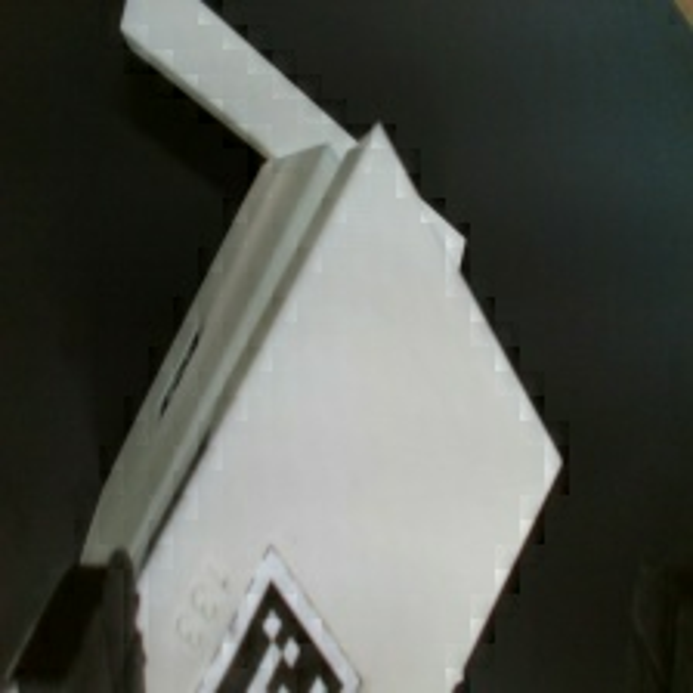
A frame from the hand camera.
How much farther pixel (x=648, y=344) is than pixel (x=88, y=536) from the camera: 11.0 cm.
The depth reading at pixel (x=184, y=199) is 24.5 cm.
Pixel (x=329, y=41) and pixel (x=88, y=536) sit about 18.1 cm from each other.
